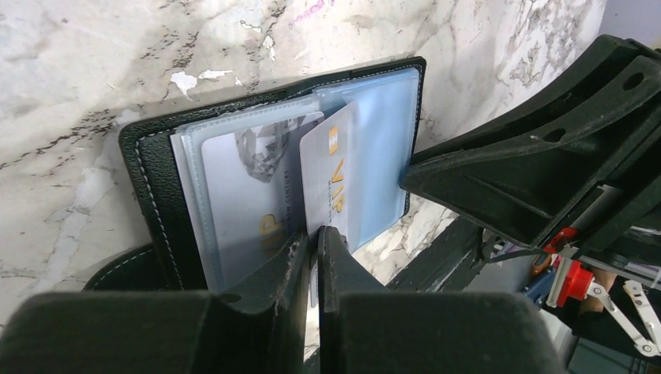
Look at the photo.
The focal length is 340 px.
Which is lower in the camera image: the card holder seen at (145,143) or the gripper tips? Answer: the gripper tips
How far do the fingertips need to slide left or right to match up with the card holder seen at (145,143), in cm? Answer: left by 4.8 centimeters
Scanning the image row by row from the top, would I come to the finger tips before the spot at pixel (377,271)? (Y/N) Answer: Y
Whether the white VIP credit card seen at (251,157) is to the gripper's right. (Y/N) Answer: N
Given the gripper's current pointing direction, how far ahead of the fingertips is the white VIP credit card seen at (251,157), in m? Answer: about 0.006 meters
